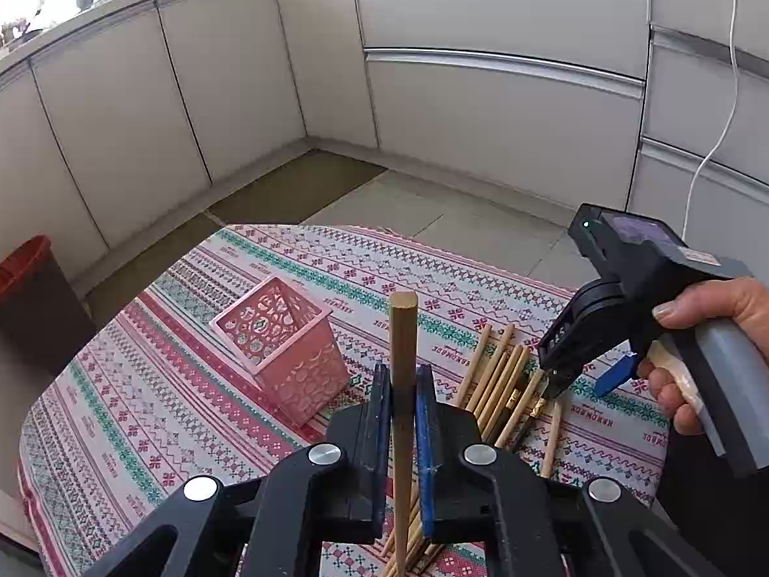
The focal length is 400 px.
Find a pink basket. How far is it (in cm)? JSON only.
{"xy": [288, 346], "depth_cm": 27.5}
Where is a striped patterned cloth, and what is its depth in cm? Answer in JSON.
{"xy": [155, 404], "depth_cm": 35.9}
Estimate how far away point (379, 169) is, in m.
1.270
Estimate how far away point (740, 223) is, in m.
0.553
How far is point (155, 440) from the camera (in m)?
0.326
